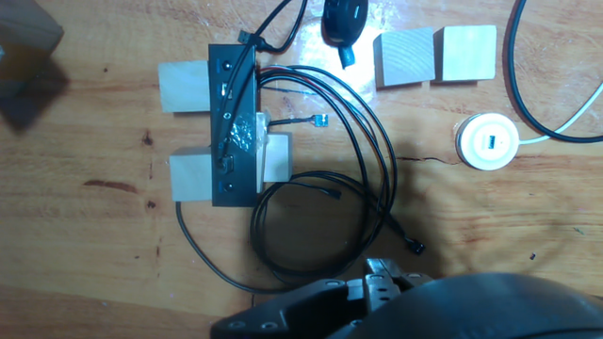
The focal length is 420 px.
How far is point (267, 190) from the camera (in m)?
0.477
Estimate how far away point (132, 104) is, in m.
0.470
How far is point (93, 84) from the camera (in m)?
0.467
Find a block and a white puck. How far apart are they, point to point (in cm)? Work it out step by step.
Block: at (402, 48), depth ≈ 40.4 cm
White puck: at (486, 136), depth ≈ 44.3 cm
Offset in the image plane ≈ 12.4 cm
Depth offset = 44.3 - 40.4 = 3.9 cm
Distance = sqrt(offset in the image plane^2 + depth offset^2) = sqrt(12.4^2 + 3.9^2) = 13.0 cm
